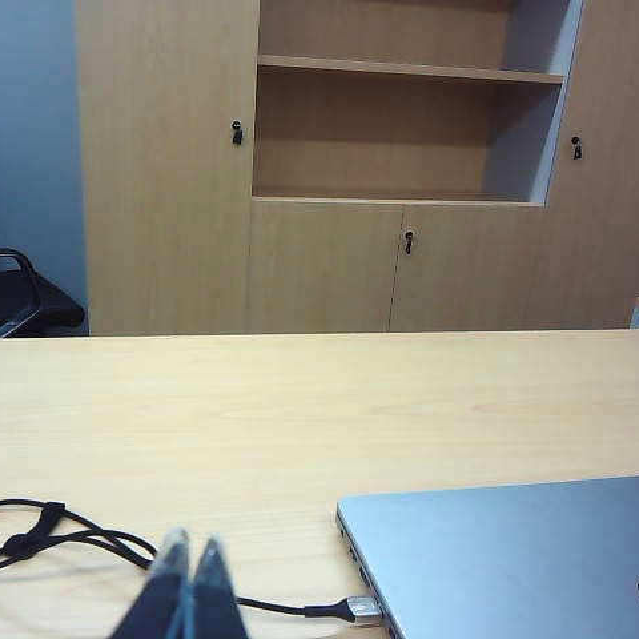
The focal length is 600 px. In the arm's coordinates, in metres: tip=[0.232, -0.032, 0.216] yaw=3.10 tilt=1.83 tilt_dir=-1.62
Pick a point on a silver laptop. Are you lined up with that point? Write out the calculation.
Silver laptop: at (543, 559)
Spot straight below the gripper: below the image
Gap right in the image: about 0.183 m
Gap up in the image: about 0.230 m
Image right, in the arm's axes = (cos(yaw), sin(yaw)) = (cos(3.10), sin(3.10)) = (-0.999, 0.042)
Image up, in the arm's axes = (-sin(yaw), cos(yaw)) = (-0.042, -0.999)
Move = gap right * image right + gap up * image up = 0.183 * (-0.999, 0.042) + 0.230 * (-0.042, -0.999) = (-0.192, -0.222) m
New position = tip + move = (0.232, -0.032) + (-0.192, -0.222) = (0.040, -0.254) m
Length of the move = sqrt((-0.192)^2 + (-0.222)^2) = 0.294 m
Lined up (within 0.02 m)? 0.294 >= 0.02, so no
